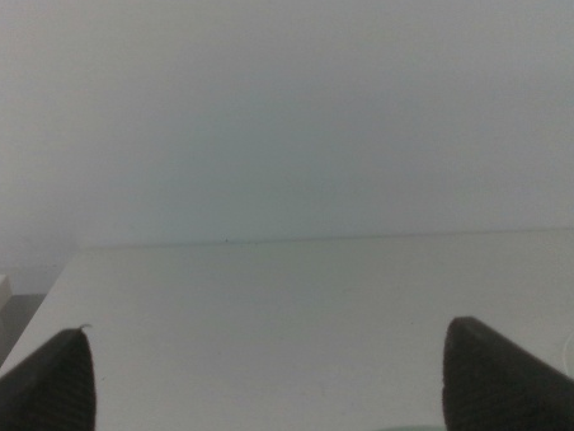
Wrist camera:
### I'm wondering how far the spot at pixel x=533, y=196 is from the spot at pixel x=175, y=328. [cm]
41.9 centimeters

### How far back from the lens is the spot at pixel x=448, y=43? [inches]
23.1 inches

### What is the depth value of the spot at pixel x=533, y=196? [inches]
25.8 inches

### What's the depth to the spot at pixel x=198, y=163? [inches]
24.4 inches

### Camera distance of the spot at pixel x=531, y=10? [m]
0.578 meters

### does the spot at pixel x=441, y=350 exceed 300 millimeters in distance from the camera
yep

